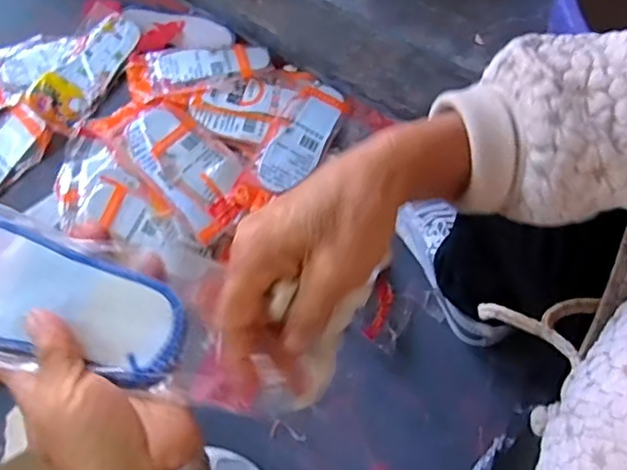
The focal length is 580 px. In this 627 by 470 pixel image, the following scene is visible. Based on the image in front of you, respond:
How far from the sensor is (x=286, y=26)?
2.475ft

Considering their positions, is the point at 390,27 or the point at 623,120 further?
the point at 390,27

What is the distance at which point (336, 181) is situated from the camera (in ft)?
0.901

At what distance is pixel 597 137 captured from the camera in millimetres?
283

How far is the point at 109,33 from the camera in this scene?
806 millimetres

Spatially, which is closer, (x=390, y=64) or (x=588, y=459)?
(x=588, y=459)

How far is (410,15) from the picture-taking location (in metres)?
0.673

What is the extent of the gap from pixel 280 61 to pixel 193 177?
8.68 inches

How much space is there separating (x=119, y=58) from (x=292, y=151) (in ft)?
0.939

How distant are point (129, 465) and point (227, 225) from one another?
48.4 cm

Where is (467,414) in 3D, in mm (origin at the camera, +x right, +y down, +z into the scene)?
(188, 215, 753)

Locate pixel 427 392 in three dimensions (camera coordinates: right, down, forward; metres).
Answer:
(0.139, 0.189, 0.753)

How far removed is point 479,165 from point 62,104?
2.186 ft

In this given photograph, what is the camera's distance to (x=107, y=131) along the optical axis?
2.442 feet

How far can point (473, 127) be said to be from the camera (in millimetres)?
294

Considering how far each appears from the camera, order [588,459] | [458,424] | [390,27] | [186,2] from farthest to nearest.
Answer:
[186,2], [458,424], [390,27], [588,459]

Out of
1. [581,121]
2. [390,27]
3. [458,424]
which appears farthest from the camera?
[458,424]

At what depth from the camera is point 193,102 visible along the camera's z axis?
2.557ft

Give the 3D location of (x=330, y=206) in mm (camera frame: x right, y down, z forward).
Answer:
(8, -14, 272)

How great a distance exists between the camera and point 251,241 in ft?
0.894

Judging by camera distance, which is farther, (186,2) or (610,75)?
(186,2)

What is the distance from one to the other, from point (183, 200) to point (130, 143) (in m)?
0.105

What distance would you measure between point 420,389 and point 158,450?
521 millimetres
